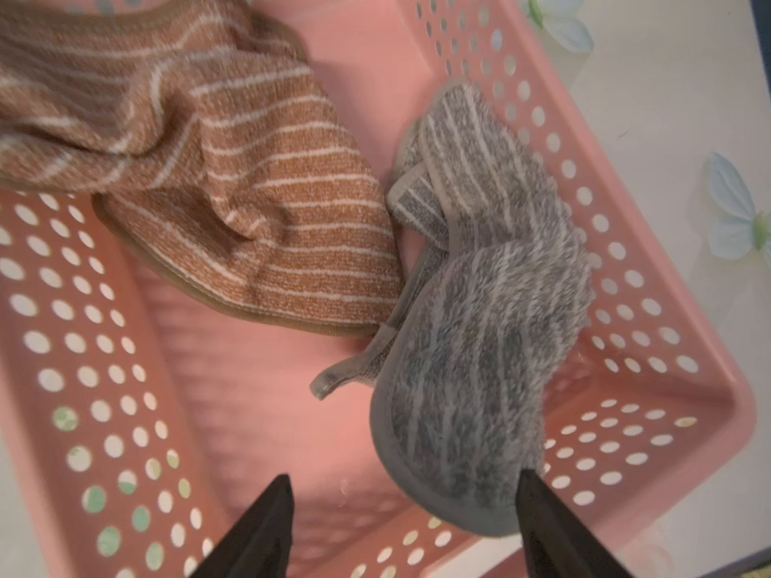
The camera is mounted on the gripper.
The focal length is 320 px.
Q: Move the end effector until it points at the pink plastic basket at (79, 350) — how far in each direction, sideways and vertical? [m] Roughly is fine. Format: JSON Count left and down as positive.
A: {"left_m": 0.14, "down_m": -0.01}
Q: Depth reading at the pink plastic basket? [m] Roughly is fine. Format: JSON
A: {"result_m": 0.14}
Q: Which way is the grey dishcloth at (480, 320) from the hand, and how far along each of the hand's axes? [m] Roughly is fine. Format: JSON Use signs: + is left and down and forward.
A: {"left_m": -0.04, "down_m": -0.01, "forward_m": 0.06}
